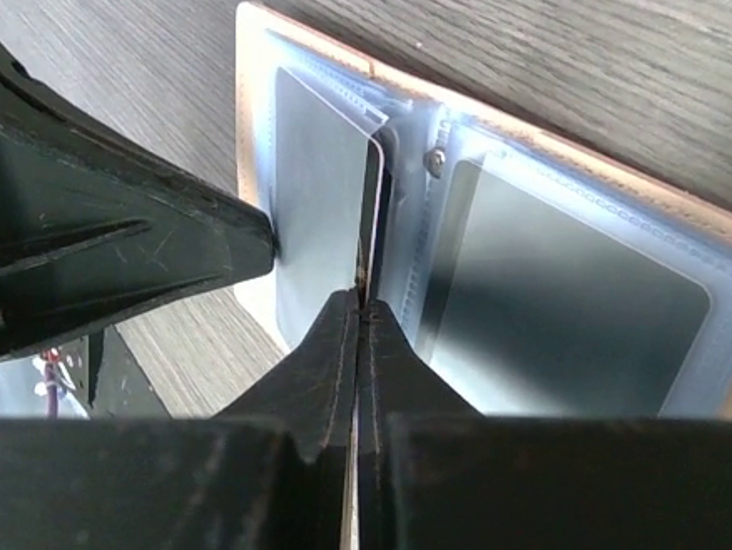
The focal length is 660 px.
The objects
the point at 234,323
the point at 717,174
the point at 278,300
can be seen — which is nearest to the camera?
the point at 717,174

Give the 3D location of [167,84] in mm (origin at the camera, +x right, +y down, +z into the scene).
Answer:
(-75, -72, 245)

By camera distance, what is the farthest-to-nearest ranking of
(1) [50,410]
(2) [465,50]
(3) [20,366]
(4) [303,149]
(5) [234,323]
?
1. (3) [20,366]
2. (1) [50,410]
3. (5) [234,323]
4. (4) [303,149]
5. (2) [465,50]

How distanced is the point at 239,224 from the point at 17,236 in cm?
5.6

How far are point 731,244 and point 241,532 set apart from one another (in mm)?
92

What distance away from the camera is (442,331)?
0.501 ft

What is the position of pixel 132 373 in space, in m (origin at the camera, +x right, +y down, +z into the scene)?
(-0.124, 0.052, 0.353)

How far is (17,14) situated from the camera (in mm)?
380

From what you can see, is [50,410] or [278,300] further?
[50,410]

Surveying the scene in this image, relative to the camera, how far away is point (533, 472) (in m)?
0.033

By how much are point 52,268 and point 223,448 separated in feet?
0.515

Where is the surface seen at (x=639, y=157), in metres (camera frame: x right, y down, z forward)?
(0.046, -0.020, 0.109)

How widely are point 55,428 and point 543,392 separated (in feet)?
0.366

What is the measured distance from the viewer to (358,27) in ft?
0.511

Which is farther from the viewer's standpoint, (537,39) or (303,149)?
(303,149)

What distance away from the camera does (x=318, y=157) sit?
171mm

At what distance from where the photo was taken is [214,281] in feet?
0.607

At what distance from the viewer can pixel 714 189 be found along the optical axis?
10.1 centimetres

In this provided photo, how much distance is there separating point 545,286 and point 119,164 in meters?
0.108

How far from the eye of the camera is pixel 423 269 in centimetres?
15.1

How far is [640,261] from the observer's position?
4.32 inches

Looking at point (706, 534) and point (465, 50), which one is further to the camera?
point (465, 50)

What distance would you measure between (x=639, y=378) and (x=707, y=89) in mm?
50
